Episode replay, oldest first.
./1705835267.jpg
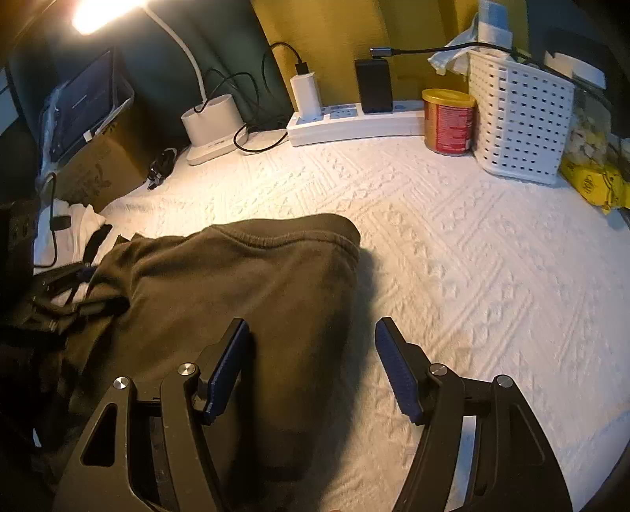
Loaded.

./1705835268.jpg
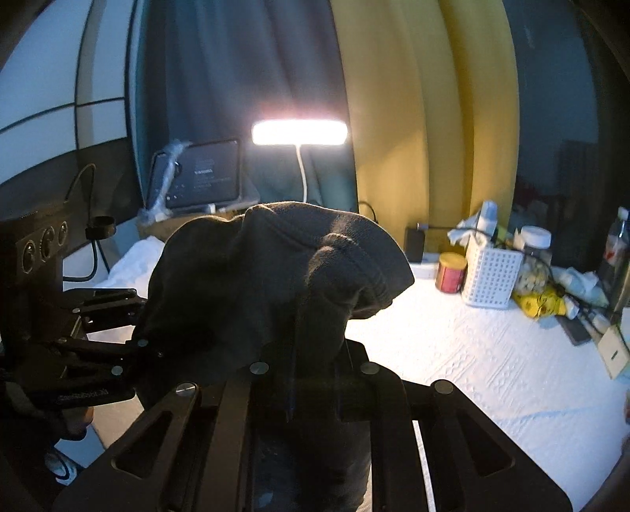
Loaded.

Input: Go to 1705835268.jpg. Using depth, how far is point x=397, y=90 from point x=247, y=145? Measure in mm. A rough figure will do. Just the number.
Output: 352
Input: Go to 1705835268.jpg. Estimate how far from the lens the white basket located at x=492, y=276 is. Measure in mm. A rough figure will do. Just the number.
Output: 323
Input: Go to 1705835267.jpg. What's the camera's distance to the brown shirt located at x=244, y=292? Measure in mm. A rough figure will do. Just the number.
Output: 135
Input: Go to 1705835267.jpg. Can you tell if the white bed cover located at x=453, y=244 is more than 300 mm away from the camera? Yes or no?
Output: no
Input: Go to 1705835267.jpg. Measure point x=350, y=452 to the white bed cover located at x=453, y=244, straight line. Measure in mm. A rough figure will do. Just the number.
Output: 137
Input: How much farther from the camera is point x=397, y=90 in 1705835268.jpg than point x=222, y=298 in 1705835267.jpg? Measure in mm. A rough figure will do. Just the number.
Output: 190
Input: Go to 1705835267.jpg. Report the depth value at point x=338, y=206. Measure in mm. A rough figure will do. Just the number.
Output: 189
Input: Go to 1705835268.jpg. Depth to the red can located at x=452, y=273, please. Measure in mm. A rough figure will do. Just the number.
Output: 386
